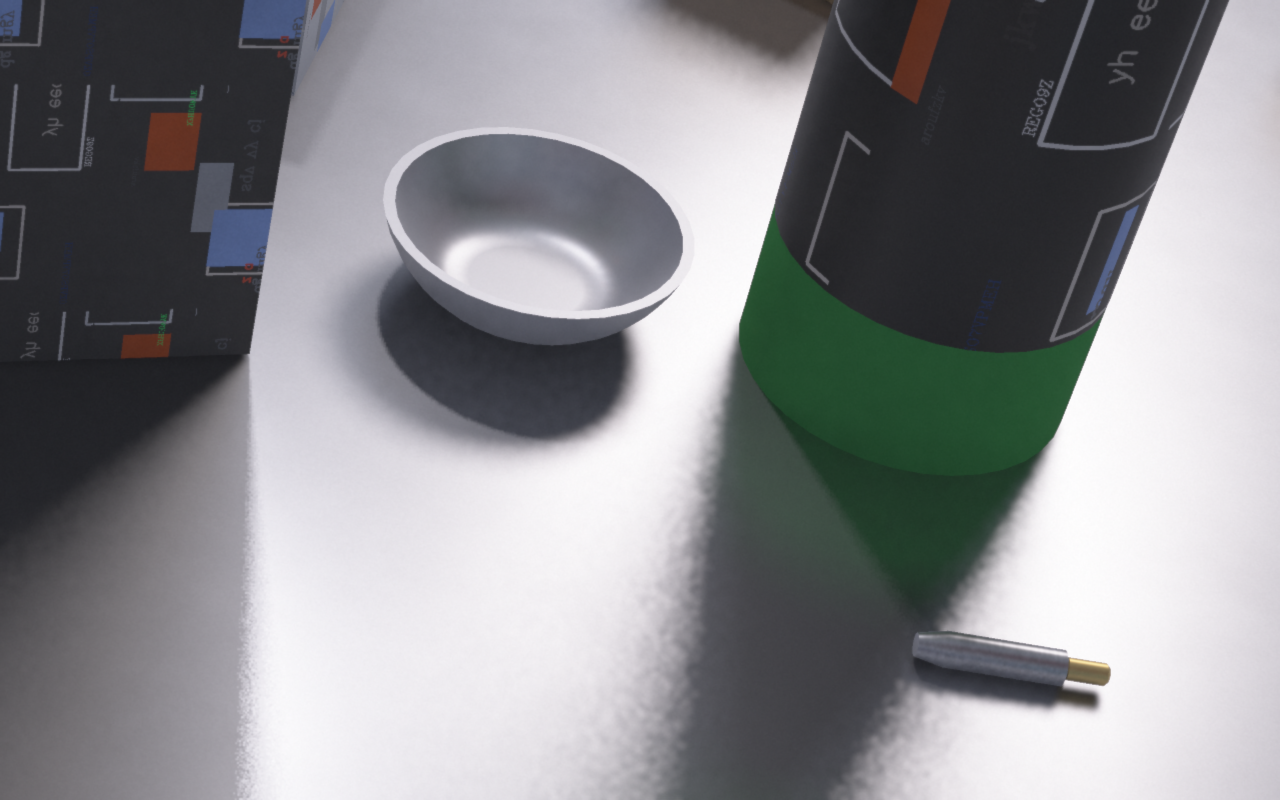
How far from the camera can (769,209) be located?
782 millimetres

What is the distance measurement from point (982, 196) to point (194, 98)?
0.594 ft

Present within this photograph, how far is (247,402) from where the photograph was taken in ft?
2.208

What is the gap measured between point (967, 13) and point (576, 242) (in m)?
0.150

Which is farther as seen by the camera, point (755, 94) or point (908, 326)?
point (755, 94)

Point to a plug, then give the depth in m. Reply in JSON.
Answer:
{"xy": [1007, 659], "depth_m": 0.649}

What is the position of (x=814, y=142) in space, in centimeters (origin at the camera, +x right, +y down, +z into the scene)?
(4.2, -6.2, 68.2)

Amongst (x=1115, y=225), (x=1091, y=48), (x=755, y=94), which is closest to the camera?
(x=1091, y=48)

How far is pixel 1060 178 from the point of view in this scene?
25.64 inches

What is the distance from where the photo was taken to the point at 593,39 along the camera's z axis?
2.728 ft

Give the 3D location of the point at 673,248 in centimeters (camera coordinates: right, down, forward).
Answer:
(0.9, -3.9, 72.3)

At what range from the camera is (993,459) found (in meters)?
0.710

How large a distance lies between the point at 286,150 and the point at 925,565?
0.685 ft

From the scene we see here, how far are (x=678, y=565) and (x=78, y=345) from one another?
151 mm

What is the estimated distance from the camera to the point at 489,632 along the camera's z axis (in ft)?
2.067

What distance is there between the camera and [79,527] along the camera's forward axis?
2.061 ft

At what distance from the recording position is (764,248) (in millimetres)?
717

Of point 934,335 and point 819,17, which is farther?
point 819,17
